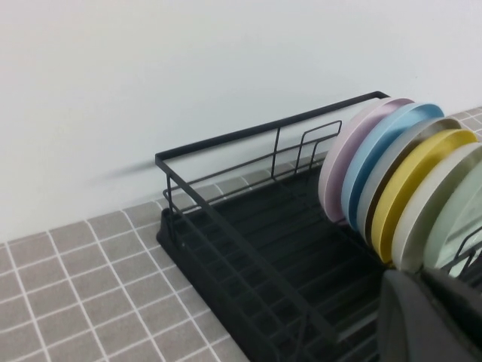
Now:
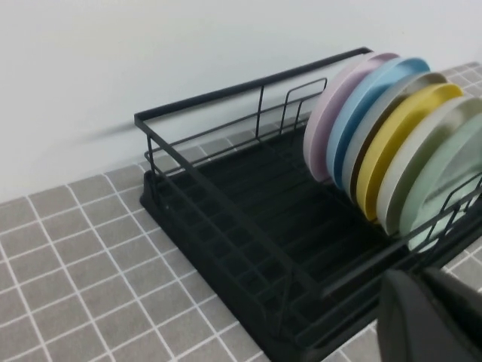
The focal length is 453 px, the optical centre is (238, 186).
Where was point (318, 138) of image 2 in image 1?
[333, 179]
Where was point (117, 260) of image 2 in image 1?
[132, 297]
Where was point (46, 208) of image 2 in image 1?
[65, 243]
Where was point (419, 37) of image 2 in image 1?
[433, 82]
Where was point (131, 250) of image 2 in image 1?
[146, 286]
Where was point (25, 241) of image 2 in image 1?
[44, 276]
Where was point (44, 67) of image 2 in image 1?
[71, 108]
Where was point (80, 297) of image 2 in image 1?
[94, 333]
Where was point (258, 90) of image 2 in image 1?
[274, 131]
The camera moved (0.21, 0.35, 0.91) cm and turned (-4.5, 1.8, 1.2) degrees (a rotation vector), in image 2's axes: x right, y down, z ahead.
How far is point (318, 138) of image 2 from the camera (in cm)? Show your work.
In image 1: (333, 179)
Lens distortion: small
Without the rotation = (333, 179) rotated by (4.5, -1.8, -1.2) degrees = (318, 142)
Disparity in y = 142 - 138 = 4 px, too small to triangulate
Depth ≈ 55.9 cm
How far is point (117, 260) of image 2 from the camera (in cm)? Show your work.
In image 1: (132, 297)
Lens distortion: small
Without the rotation = (132, 297) rotated by (4.5, -1.8, -1.2) degrees = (121, 263)
Disparity in x = 121 - 117 = 4 px, too small to triangulate
Depth ≈ 51.7 cm
